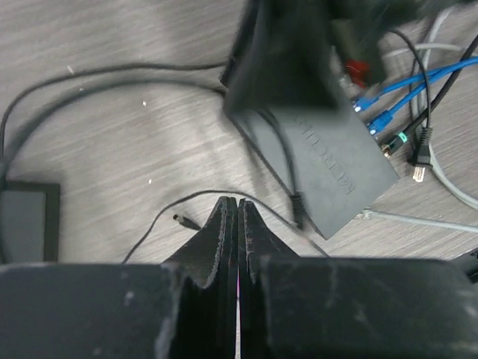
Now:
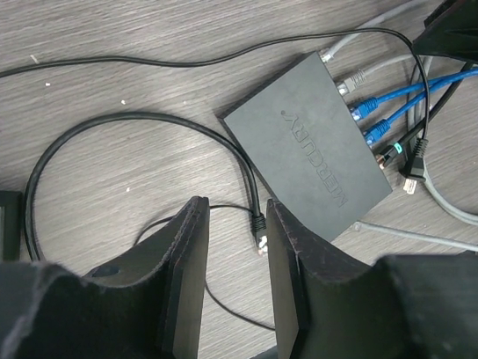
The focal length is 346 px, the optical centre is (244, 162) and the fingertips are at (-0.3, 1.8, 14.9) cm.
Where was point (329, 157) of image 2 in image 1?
[334, 147]
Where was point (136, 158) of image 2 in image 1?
[157, 153]
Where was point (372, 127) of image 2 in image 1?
[375, 118]
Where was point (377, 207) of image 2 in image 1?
[387, 196]
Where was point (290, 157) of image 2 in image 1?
[296, 148]
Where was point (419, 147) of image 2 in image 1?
[424, 135]
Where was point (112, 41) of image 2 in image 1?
[134, 51]
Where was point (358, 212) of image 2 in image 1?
[365, 199]
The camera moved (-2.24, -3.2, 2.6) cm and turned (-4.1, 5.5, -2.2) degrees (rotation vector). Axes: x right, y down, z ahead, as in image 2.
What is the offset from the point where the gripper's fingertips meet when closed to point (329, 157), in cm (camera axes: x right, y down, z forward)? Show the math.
In image 1: (334, 147)
Lens distortion: small
Without the rotation = (334, 147) rotated by (4.1, -5.5, 2.2) degrees = (301, 125)
Parallax in y = 125 - 157 = -32 px
Pixels from centre = 125 - 162 = -37 px
Depth = (focal length * move down - pixels from centre * move ahead) / parallax = (346 * (-3.2) - (-37) * 2.6) / (-32) = (-1107.2 - (-96.2)) / (-32) = -1011 / (-32) = 31.6 cm
Right of the camera = (x - centre x) * depth / focal length = (329 - 244) * 31.6 / 346 = 7.8 cm
Down from the camera = (y - centre y) * depth / focal length = (157 - 162) * 31.6 / 346 = -0.5 cm
From the fingertips = (right, down, depth) - fingertips = (7.8, -0.5, 31.6) - (-0.3, 1.8, 14.9) = (8.1, -2.3, 16.7) cm
Is that point where the fingertips would close? no
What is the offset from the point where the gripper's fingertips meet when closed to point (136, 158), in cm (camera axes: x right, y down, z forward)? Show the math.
In image 1: (157, 153)
Lens distortion: small
Without the rotation = (157, 153) rotated by (4.1, -5.5, 2.2) degrees = (121, 123)
Parallax in y = 123 - 158 = -35 px
Pixels from centre = 123 - 162 = -39 px
Depth = (focal length * move down - pixels from centre * move ahead) / parallax = (346 * (-3.2) - (-39) * 2.6) / (-35) = (-1107.2 - (-101.4)) / (-35) = -1005.8 / (-35) = 28.7 cm
Right of the camera = (x - centre x) * depth / focal length = (136 - 244) * 28.7 / 346 = -9.0 cm
Down from the camera = (y - centre y) * depth / focal length = (158 - 162) * 28.7 / 346 = -0.3 cm
From the fingertips = (right, down, depth) - fingertips = (-9.0, -0.3, 28.7) - (-0.3, 1.8, 14.9) = (-8.7, -2.1, 13.8) cm
Is that point where the fingertips would close? no
